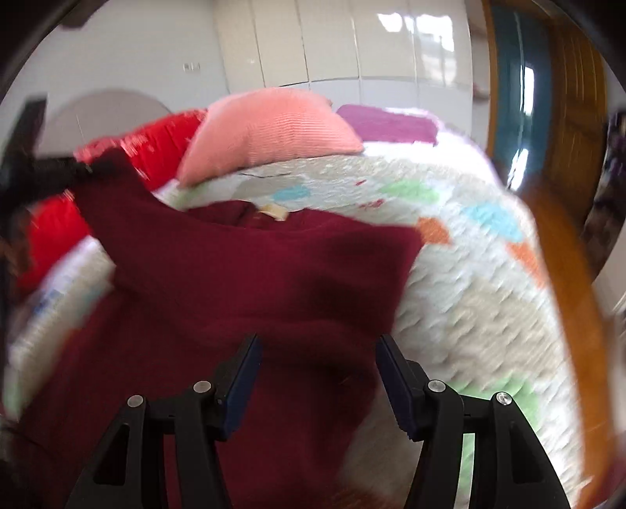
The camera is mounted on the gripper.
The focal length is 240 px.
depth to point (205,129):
43 cm
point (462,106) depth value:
119 cm
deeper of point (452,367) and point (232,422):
point (452,367)
